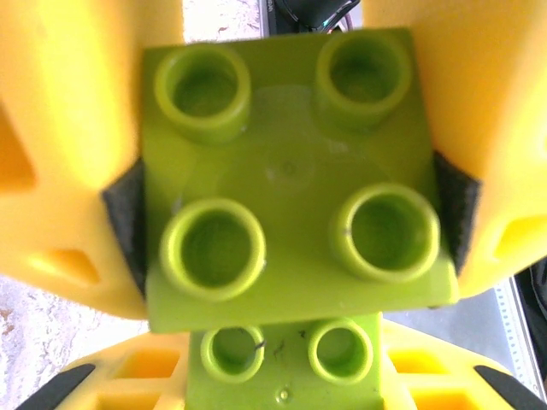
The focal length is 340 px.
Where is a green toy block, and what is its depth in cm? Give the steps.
Pixel: (291, 190)
Edge pixels: (145, 192), (432, 166)
Size in the image = sqrt((432 - 145)^2 + (192 - 166)^2) = 288 px
Physical size ≈ 3.5 cm
Depth = focal length * physical size / size in the image = 340 * 3.5 / 288 = 4.1 cm
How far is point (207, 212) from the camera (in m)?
0.036
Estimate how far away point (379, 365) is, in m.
0.054
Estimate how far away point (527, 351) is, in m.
0.588
